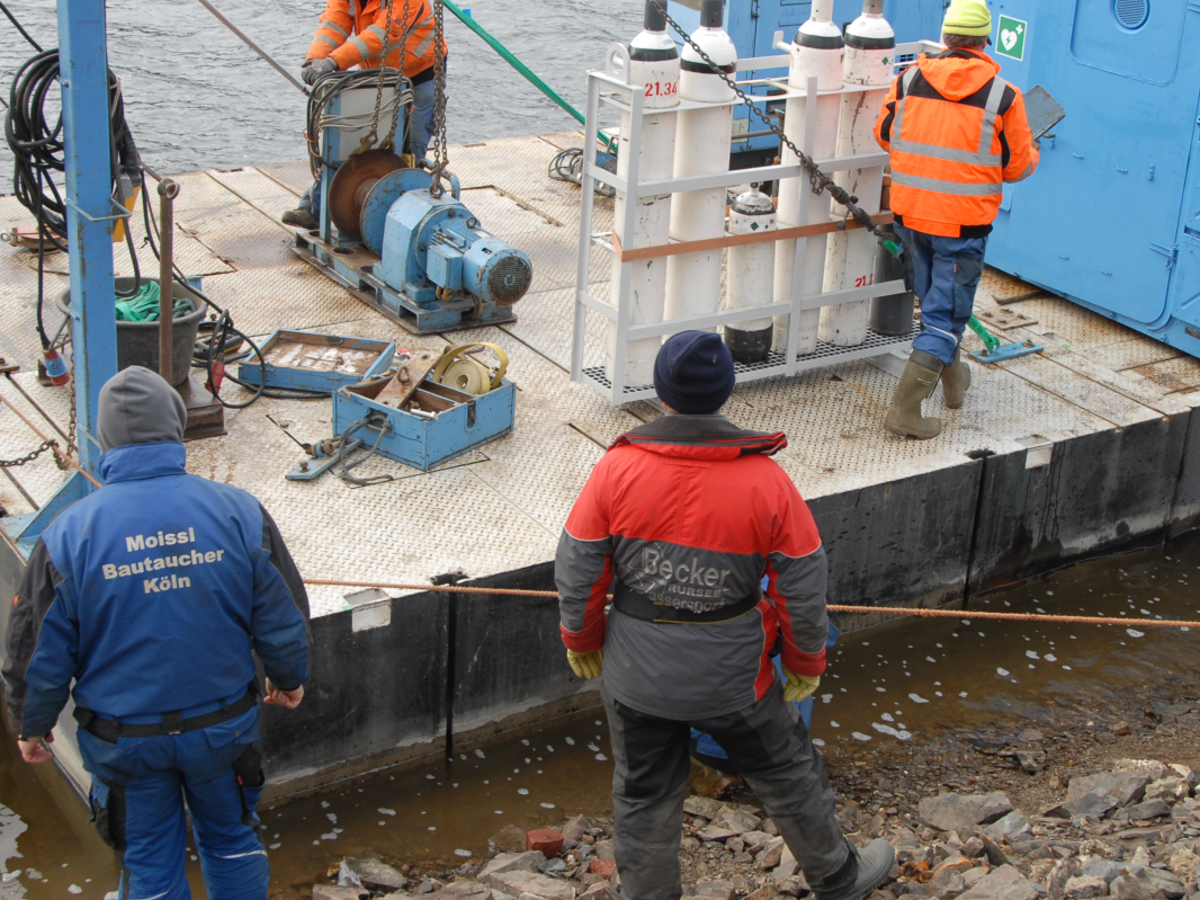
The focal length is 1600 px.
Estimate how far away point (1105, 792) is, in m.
5.742
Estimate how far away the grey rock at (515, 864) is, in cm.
533.2
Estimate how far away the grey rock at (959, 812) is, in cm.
562.1
